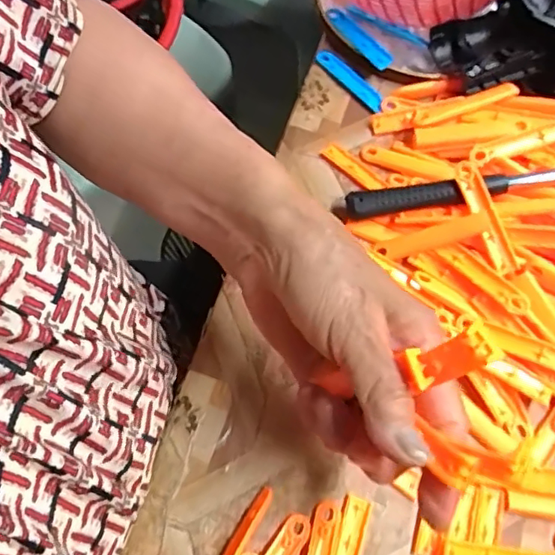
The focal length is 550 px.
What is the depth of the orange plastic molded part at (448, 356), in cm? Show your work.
Endpoints: (401, 377), (488, 339)
True size ≈ 3.7 cm
Size in pixels = √((488 − 401)² + (377 − 339)²) = 95 px
Distance from the camera = focal length × true size ÷ size in pixels = 550 × 3.7 ÷ 95 = 21.4 cm
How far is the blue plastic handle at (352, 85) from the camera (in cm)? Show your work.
Endpoints: (317, 52), (381, 108)
True size ≈ 6.7 cm
Size in pixels = √((381 − 317)² + (108 − 52)²) = 85 px
Distance from the camera = focal length × true size ÷ size in pixels = 550 × 6.7 ÷ 85 = 43.4 cm
